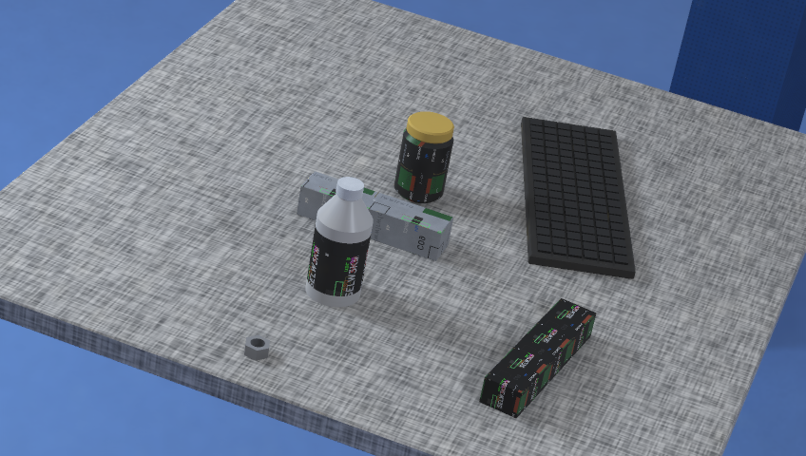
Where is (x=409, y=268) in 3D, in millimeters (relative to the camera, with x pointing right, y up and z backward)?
(7, -48, -2337)

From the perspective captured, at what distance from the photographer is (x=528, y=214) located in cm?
246.3

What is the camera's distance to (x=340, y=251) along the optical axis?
220.3 cm

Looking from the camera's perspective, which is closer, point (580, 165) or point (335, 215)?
point (335, 215)

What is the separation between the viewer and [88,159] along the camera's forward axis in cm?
243.5

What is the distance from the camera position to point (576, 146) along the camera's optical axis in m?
2.628

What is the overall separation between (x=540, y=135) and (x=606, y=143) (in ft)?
0.298

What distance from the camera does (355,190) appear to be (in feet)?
7.164

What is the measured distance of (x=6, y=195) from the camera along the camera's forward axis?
2.335m

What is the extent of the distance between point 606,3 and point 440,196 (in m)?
2.813

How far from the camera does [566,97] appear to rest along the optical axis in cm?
278.6

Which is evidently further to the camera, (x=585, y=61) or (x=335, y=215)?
(x=585, y=61)

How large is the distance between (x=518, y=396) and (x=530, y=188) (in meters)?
0.478

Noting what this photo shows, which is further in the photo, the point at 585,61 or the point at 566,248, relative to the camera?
the point at 585,61

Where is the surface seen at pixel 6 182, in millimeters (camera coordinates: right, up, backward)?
(-796, 91, -3965)

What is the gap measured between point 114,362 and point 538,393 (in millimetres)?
1506

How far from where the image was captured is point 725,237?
251.8 centimetres

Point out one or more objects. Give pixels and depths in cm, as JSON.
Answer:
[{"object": "keyboard", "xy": [575, 199], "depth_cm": 250.7}, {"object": "bottle", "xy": [340, 246], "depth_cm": 220.0}]
